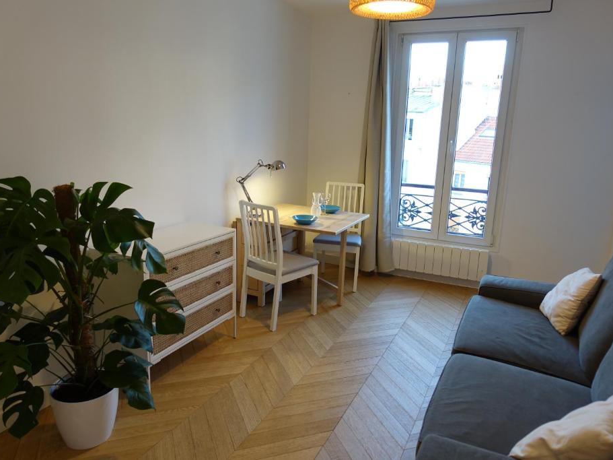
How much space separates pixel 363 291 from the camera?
4.16 meters

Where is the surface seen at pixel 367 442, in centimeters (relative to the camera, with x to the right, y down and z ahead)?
(30, 102, 216)

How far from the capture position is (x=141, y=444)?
2.09m

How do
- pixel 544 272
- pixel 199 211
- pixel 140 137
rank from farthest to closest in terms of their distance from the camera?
pixel 544 272, pixel 199 211, pixel 140 137

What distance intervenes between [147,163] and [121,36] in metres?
0.75

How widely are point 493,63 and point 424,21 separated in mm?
726

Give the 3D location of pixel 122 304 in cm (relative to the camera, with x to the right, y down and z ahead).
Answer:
(-98, 40, 238)

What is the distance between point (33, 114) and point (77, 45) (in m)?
0.45

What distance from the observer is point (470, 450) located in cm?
129

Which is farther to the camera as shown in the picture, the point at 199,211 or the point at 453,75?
the point at 453,75

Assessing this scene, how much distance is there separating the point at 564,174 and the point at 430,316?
5.51 feet

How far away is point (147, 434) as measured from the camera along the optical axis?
216 cm

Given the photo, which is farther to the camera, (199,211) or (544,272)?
(544,272)

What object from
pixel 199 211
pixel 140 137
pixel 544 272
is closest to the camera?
pixel 140 137

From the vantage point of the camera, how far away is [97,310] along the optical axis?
8.28 feet

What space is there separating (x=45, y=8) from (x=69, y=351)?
1.73 meters

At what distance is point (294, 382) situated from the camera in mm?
2652

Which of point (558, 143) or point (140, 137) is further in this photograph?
point (558, 143)

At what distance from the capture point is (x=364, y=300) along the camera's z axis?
12.9 ft

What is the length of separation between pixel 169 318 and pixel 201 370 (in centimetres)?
86

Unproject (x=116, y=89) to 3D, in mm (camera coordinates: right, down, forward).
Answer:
(-1097, -812, 2578)

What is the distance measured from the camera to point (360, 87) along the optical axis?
446cm

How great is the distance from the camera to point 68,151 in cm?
234
